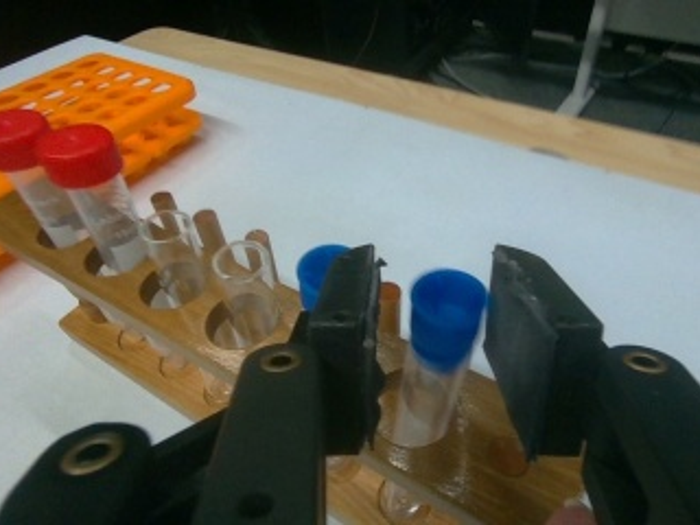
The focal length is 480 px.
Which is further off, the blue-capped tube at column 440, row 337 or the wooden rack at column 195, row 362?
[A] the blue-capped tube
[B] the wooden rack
B
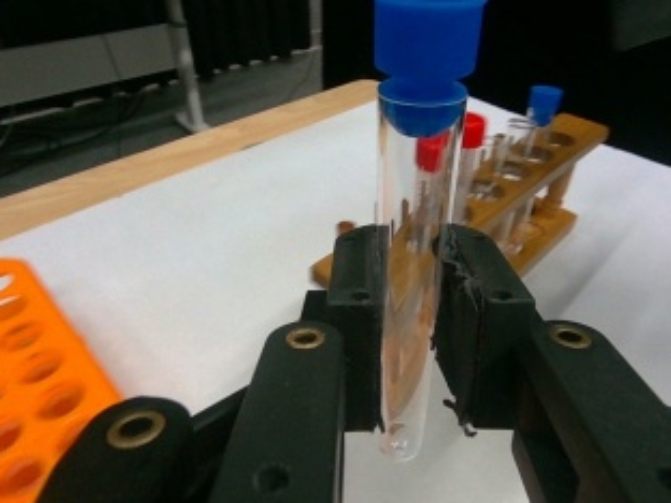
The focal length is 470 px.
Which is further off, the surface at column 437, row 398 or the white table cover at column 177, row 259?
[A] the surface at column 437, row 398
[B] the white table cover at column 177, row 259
B
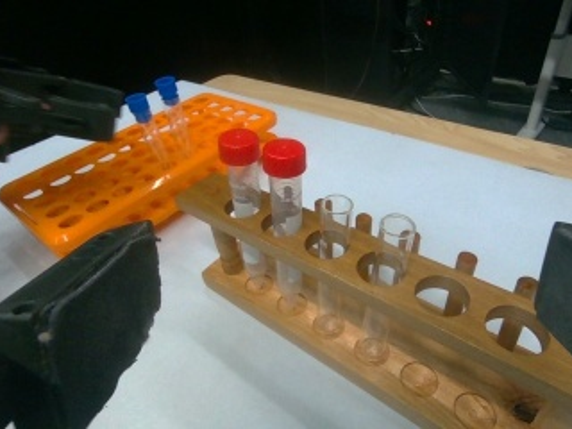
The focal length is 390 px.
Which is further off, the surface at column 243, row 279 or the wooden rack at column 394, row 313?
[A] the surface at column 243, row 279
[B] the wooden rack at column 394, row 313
A
